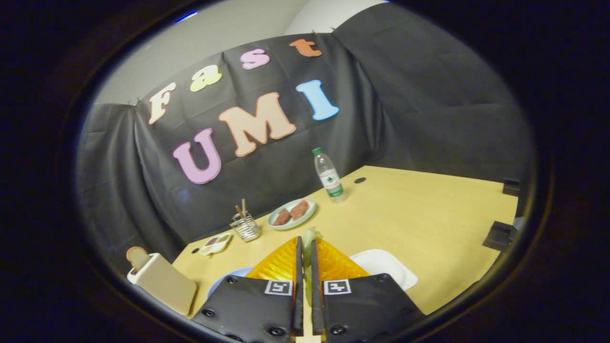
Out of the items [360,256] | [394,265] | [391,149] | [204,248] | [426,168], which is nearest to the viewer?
[394,265]

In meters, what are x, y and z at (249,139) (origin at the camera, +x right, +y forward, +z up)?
(-0.360, 0.852, 0.260)

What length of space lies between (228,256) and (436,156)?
1.27m

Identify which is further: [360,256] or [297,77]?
[297,77]

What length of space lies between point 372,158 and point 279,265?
3.422ft

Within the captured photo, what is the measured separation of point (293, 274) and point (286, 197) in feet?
2.88

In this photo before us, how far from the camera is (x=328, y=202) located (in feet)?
2.04

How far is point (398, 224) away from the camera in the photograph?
326 mm

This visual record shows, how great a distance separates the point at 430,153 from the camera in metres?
0.78

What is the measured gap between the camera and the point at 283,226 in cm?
52.6

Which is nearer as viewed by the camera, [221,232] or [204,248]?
[204,248]

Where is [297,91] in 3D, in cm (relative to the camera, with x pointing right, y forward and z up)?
(-8.0, 87.8, 65.0)

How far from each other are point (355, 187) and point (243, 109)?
2.697ft

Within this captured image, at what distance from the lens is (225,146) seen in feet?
2.70

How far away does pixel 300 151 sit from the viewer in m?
0.93

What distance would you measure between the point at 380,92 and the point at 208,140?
4.037 ft

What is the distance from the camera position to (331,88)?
912 millimetres

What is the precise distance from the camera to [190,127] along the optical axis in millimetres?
747

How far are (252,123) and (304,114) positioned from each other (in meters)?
0.33

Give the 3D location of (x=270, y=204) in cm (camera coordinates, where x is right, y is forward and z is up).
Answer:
(-23.9, 92.7, -18.7)

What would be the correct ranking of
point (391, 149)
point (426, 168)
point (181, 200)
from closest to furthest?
point (181, 200), point (426, 168), point (391, 149)

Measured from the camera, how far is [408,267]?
0.20m

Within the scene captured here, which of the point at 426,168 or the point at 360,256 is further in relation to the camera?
the point at 426,168
